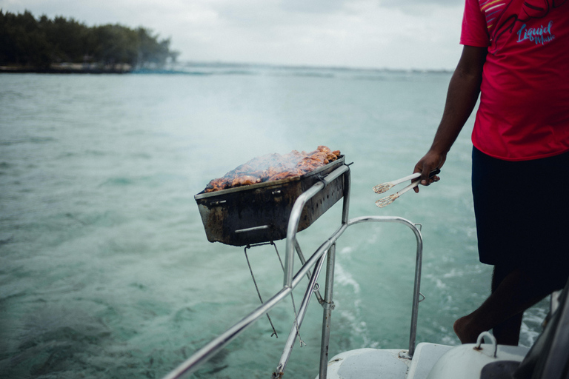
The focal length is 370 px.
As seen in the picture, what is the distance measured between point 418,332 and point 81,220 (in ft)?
24.8

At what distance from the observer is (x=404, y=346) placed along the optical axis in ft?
15.0

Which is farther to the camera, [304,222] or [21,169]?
[21,169]

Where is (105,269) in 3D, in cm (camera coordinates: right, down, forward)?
(-297, 132, 618)

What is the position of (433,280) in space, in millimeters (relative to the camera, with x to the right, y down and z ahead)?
(2557, 1575, 6398)

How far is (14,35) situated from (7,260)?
264ft

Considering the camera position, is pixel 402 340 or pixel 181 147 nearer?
pixel 402 340

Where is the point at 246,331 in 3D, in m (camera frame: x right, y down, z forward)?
(-0.48, 1.79, 4.66)

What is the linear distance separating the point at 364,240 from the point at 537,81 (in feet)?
22.3

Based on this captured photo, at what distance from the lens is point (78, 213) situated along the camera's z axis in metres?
9.09

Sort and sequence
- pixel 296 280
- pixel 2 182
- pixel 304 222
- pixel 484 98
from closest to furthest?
pixel 296 280 < pixel 304 222 < pixel 484 98 < pixel 2 182

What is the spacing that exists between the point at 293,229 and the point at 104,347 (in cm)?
401

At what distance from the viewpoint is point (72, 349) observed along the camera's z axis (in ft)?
13.5

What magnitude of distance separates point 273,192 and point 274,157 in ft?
1.46

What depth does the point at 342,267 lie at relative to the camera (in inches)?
270

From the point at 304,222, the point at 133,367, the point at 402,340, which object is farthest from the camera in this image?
the point at 402,340

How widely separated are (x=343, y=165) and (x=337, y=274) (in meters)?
5.02

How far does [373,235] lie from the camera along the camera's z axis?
27.5ft

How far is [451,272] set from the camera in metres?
6.73

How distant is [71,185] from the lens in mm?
11508

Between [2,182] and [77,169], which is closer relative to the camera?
[2,182]

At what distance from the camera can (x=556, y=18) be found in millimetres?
1515

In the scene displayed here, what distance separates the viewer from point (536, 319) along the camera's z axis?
4.74 m
